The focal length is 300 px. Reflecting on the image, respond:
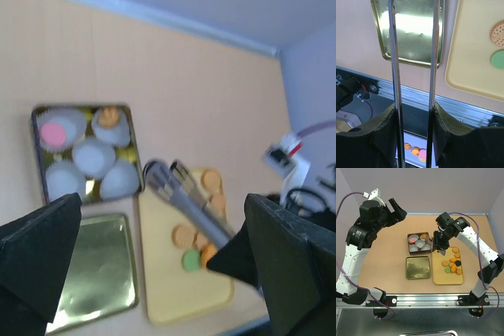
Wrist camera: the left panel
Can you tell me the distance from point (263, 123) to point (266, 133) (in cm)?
2.9

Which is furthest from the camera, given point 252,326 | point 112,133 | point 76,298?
point 252,326

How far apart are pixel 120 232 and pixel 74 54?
35.2cm

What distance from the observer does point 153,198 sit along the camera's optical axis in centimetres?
61.5

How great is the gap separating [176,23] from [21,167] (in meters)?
0.50

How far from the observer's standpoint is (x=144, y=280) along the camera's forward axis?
0.57 metres

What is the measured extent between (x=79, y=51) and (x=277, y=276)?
588 mm

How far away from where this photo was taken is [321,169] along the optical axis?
0.85 meters

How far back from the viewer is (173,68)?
0.70 meters

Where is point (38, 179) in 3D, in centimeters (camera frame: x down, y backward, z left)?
(1.9, -50.8, 21.7)

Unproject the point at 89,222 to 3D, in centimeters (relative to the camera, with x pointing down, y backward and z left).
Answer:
(9.7, -54.1, 13.8)

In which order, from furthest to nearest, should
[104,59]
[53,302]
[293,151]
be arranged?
[104,59], [293,151], [53,302]

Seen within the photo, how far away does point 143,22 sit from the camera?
681 mm

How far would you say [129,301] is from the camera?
552mm

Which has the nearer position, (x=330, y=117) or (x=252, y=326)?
(x=252, y=326)

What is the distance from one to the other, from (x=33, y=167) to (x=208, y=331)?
1.581 ft

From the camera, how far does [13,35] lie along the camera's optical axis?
0.53 m

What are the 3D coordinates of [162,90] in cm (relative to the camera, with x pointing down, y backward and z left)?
(-17.3, -67.5, 1.2)

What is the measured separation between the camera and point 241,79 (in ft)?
2.70

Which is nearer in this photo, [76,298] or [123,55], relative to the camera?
[76,298]

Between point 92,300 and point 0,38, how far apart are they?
1.558ft

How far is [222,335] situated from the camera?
0.65 meters
